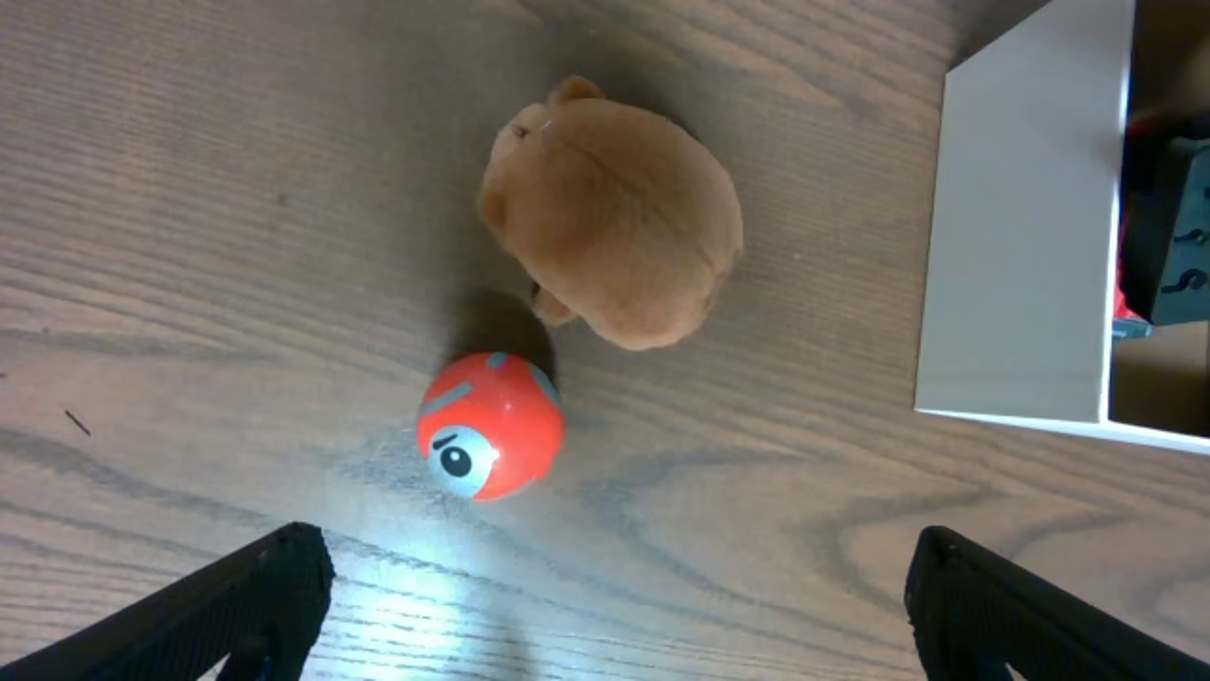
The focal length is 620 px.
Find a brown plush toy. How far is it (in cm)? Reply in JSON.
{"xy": [607, 199], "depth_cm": 21.6}
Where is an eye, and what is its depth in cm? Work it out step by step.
Location: (464, 454)
Opposite edges: (436, 433), (485, 483)
Apparent span = sqrt((485 - 436)^2 + (483 - 433)^2) = 70 px
Real span: about 2.6 cm
Distance from the camera = focal length * real span / apparent span = 620 * 2.6 / 70 = 23.0 cm
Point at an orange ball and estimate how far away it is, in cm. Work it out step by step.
Location: (488, 422)
Opposite edges: (425, 457), (555, 392)
Apparent span = sqrt((555 - 425)^2 + (457 - 392)^2) = 145 px
Real span: about 5.5 cm
Distance from the camera = focal length * real span / apparent span = 620 * 5.5 / 145 = 23.5 cm
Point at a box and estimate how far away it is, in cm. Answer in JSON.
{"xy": [1027, 367], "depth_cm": 24.6}
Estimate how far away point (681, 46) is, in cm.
30.8
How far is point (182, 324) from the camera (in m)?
0.261
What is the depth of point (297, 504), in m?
0.265
